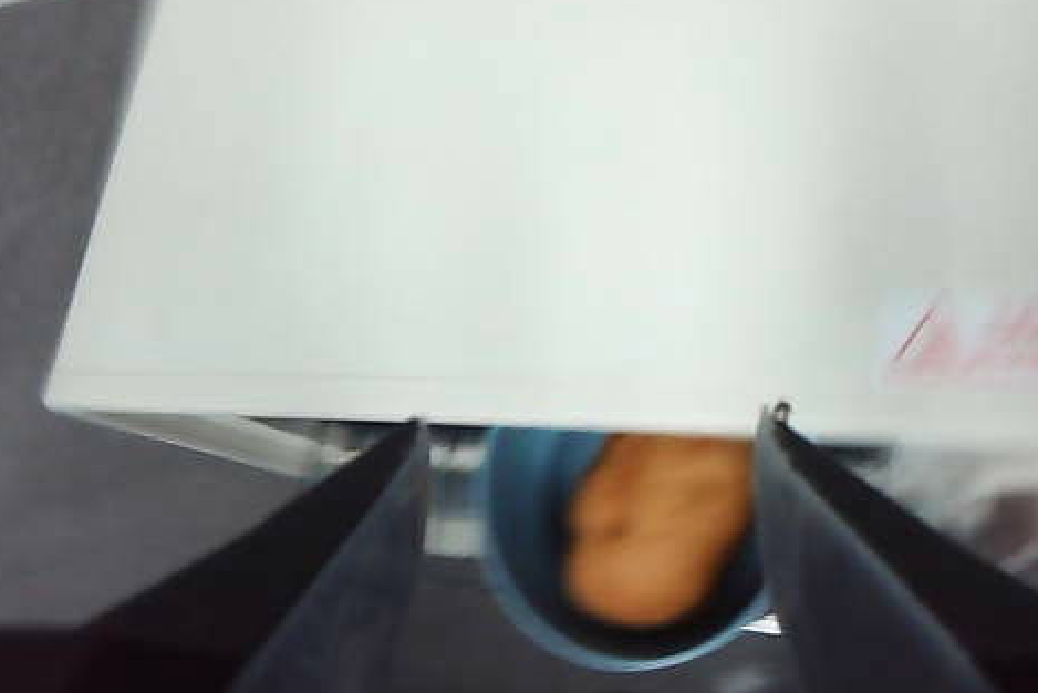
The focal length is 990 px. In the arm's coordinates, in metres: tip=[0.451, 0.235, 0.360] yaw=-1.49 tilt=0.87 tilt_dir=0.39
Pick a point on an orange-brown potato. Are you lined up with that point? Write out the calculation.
Orange-brown potato: at (651, 528)
Going straight down, the gripper lands at: (783, 579)
Gap right in the image ≈ -0.052 m
Gap up in the image ≈ 0.026 m
Image right, in the arm's axes = (cos(yaw), sin(yaw)) = (cos(-1.49), sin(-1.49)) = (0.081, -0.997)
Image up, in the arm's axes = (-sin(yaw), cos(yaw)) = (0.997, 0.081)
Move = gap right × image right + gap up × image up = -0.052 × (0.081, -0.997) + 0.026 × (0.997, 0.081) = (0.022, 0.054) m
New position = tip + move = (0.451, 0.235) + (0.022, 0.054) = (0.473, 0.289) m
Distance to move = √(0.022² + 0.054²) = 0.058 m
Lined up (within 0.02 m)? 0.058 ≥ 0.02, so no
